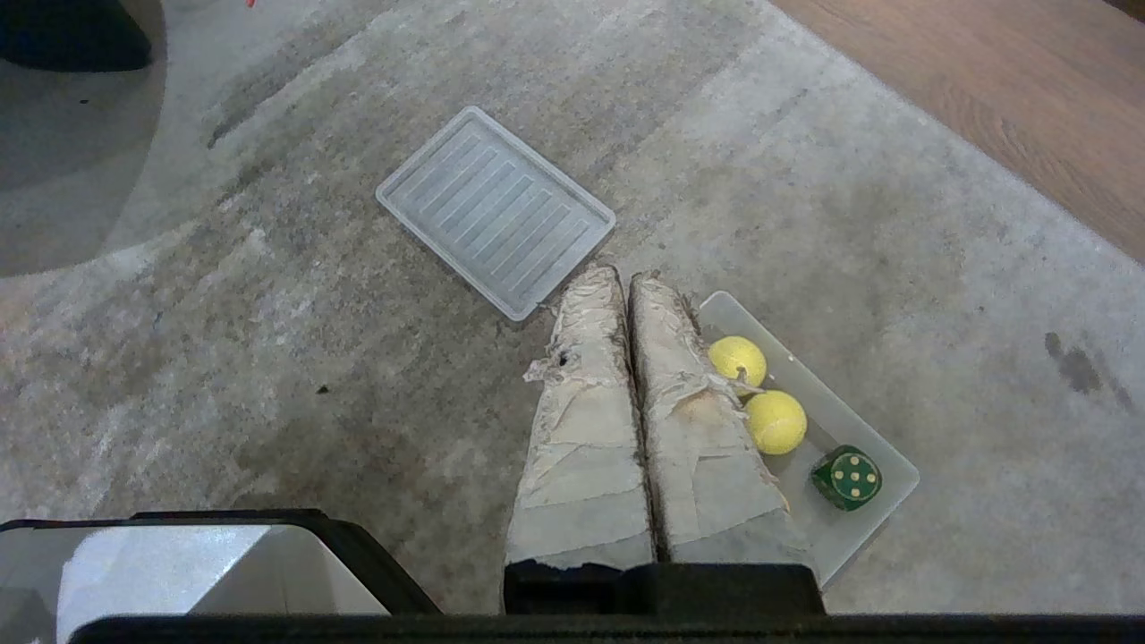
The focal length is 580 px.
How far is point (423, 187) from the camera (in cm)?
74.7
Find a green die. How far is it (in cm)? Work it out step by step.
Pixel: (844, 472)
Endpoints: (824, 497), (870, 458)
Size in the image = √((870 - 824)² + (497 - 458)²) = 60 px
Physical size ≈ 5.8 cm
Depth = focal length · physical size / size in the image = 580 · 5.8 / 60 = 56.1 cm
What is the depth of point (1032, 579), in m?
0.565
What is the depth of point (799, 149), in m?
0.723
